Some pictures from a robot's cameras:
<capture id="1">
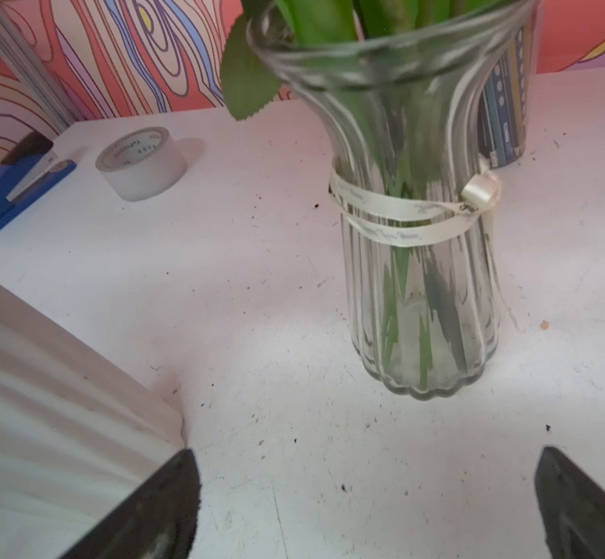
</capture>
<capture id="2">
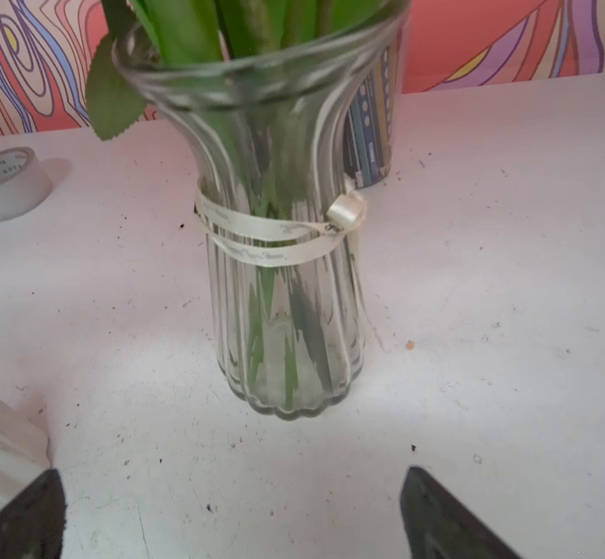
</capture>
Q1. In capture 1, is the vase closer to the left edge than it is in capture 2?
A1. no

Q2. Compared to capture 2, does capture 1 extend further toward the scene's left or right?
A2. left

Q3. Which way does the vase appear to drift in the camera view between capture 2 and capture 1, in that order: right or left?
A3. right

